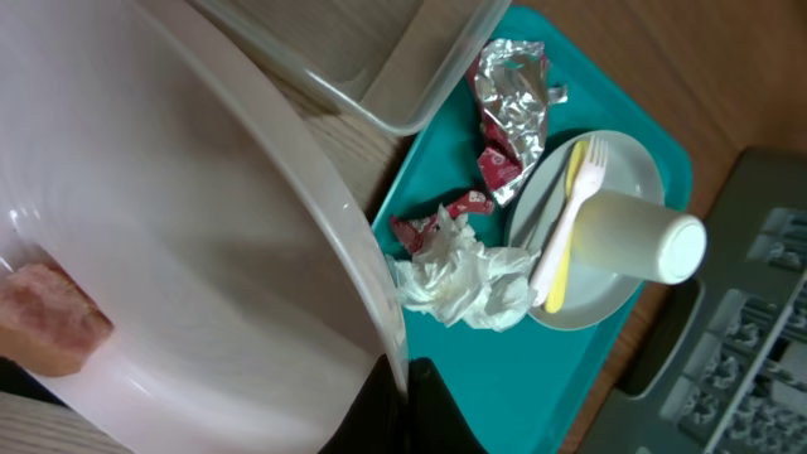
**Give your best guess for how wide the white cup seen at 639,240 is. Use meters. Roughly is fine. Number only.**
0.06

